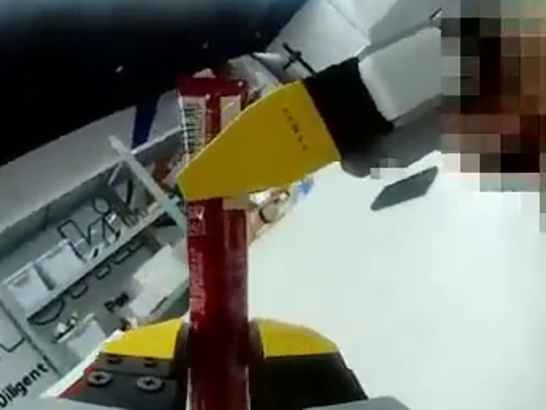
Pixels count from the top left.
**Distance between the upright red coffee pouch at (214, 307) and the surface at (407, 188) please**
~63.4 cm

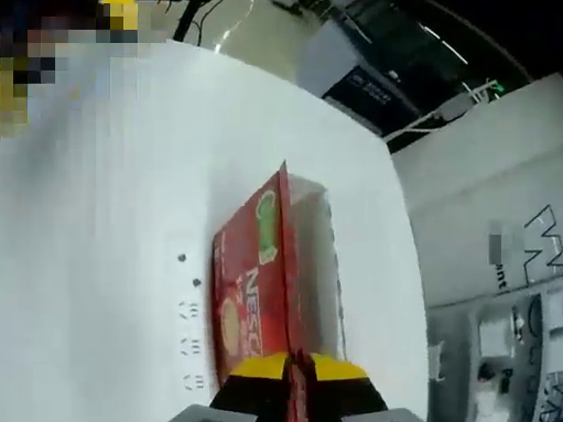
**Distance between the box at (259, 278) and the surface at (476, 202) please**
~231.1 cm

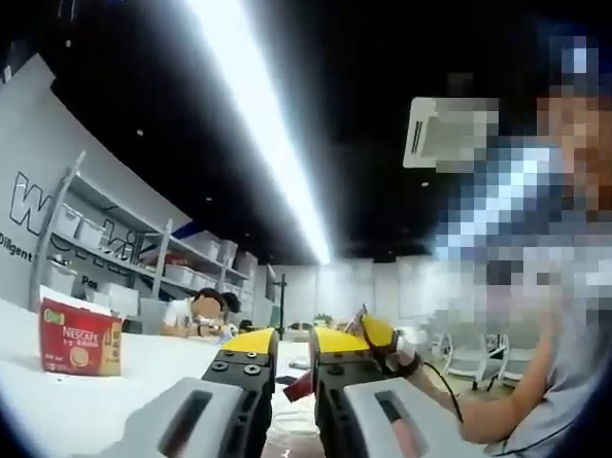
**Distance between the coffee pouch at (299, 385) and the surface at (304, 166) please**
~261.3 cm

